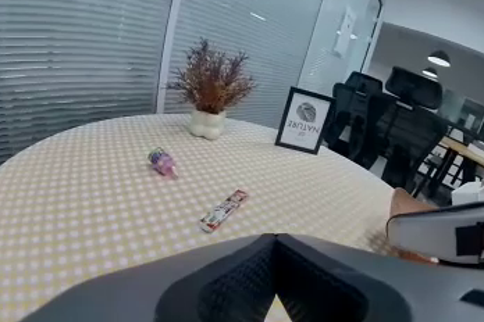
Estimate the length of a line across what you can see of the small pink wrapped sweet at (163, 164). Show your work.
Physical size ≈ 7.0 cm
Endpoints: (151, 152), (176, 177)
Apparent size = √((176 − 151)² + (177 − 152)²) = 35 px
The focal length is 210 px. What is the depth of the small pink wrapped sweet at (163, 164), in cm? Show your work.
Distance from the camera = focal length × physical size ÷ apparent size = 210 × 7.0 ÷ 35 = 42.0 cm
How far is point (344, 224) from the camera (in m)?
0.401
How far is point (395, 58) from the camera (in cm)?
318.4
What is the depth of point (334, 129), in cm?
201.8
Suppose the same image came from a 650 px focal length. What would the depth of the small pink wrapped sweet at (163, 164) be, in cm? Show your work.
Distance from the camera = focal length × physical size ÷ apparent size = 650 × 7.0 ÷ 35 = 130.0 cm
